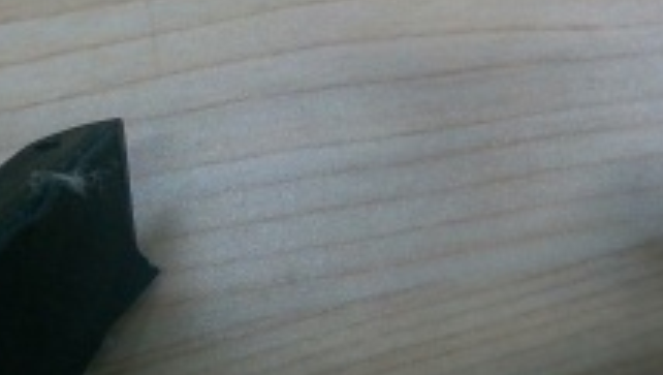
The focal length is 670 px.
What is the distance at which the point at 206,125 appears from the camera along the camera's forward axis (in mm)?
114

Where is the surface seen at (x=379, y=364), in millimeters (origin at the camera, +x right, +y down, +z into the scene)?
(7, 26, 100)

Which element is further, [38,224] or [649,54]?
[649,54]

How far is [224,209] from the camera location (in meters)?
0.109

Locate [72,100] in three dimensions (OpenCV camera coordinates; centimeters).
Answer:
(-4.4, -1.5, 11.6)

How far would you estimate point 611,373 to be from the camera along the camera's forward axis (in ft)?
0.324

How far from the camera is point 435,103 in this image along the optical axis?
4.53 inches

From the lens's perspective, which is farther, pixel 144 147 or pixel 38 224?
pixel 144 147

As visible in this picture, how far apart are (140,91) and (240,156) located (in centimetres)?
2.2

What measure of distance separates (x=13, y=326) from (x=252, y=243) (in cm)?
4.4

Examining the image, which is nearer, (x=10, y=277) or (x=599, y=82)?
(x=10, y=277)

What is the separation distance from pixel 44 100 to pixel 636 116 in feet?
0.336

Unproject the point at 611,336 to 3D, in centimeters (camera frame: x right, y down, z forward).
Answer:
(4.2, 2.2, 10.1)

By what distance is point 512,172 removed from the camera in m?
0.110

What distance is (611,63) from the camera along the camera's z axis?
11.8 cm

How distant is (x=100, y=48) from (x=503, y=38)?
73 mm

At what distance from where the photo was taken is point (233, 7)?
0.123 metres

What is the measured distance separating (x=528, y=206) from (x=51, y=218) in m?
0.071

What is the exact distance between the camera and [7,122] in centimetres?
11.4

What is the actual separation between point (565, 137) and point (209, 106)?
0.200 feet

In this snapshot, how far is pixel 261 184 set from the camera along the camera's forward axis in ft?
0.361
